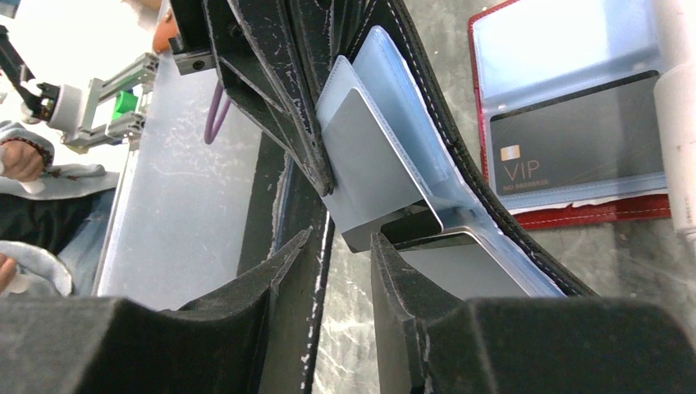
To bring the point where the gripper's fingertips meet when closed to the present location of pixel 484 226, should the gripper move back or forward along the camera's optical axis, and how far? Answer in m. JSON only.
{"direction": "back", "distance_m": 0.039}

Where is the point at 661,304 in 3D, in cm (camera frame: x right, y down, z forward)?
(14.6, 5.2, 16.8)

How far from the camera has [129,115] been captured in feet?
2.187

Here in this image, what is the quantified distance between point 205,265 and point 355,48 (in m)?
0.367

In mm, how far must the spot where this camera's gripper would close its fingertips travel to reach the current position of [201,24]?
123

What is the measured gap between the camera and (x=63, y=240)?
902mm

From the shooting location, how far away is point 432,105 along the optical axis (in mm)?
109

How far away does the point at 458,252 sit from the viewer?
12.0 centimetres

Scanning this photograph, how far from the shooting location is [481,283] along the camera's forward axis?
0.399 ft

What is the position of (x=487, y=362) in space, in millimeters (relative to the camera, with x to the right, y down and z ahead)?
(11, 14, 30)

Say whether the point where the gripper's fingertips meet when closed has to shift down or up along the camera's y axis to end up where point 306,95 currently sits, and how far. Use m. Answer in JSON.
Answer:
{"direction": "up", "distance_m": 0.059}

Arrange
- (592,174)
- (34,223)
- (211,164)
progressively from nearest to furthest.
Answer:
(592,174), (211,164), (34,223)

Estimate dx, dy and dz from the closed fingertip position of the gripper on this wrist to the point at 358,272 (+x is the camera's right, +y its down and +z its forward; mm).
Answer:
(9, 42, 133)

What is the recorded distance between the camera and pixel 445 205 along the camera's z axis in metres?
0.112

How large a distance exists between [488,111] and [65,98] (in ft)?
3.102

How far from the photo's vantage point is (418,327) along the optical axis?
1.73 inches

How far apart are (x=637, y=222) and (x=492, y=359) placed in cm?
20.0

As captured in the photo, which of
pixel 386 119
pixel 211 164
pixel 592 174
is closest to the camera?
pixel 386 119

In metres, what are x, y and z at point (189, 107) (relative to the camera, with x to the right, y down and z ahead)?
(-0.256, -0.136, 0.548)

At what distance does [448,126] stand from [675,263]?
148 mm

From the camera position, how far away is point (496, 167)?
22.2 centimetres

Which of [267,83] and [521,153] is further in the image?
[521,153]

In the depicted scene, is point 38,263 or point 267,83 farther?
point 38,263

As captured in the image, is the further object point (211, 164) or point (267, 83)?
point (211, 164)

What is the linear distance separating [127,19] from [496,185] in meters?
2.484

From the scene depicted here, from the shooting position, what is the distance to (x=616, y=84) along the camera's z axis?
189 mm

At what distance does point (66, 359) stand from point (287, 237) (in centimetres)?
31.5
